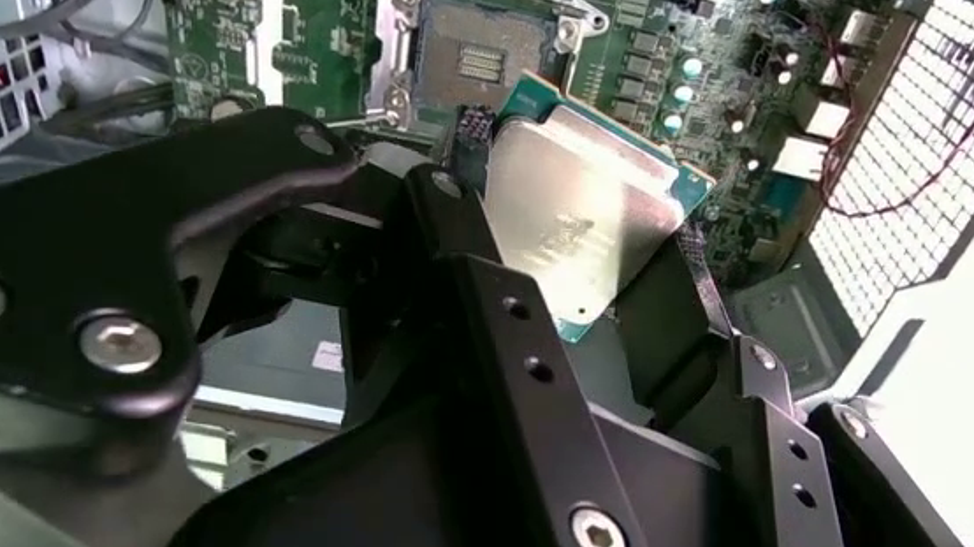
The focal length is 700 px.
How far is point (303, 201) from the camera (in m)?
0.101
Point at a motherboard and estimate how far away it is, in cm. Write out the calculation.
Position in the image: (686, 25)
Endpoints: (176, 94), (844, 94)
Size in the image = 844 - 176 = 668 px
True size: about 30.6 cm
Distance from the camera = focal length * true size / size in the image = 700 * 30.6 / 668 = 32.1 cm
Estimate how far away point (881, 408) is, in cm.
25.1
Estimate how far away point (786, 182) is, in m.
0.337
